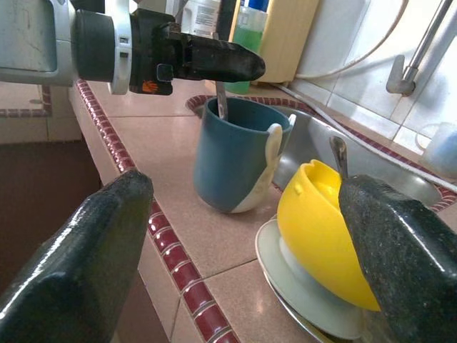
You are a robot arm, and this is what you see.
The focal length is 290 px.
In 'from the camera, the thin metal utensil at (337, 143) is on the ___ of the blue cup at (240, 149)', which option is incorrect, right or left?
left
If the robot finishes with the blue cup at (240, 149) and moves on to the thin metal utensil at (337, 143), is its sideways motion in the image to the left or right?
right
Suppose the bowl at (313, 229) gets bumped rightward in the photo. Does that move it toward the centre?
no
